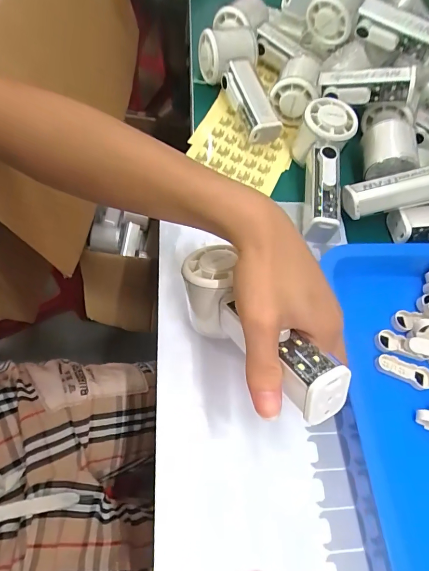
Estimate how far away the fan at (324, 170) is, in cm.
39.3
